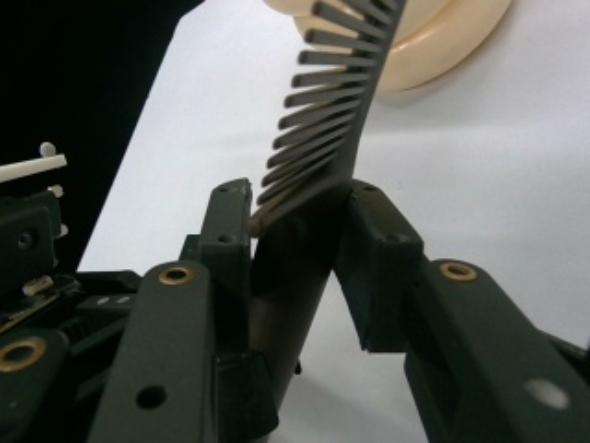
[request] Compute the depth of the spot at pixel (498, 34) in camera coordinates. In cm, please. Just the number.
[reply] 20
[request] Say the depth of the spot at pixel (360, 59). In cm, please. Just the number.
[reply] 9
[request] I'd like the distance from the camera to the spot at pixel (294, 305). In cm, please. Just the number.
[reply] 10
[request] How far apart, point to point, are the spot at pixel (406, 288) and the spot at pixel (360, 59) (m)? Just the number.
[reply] 0.05
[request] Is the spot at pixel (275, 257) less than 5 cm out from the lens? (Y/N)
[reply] N
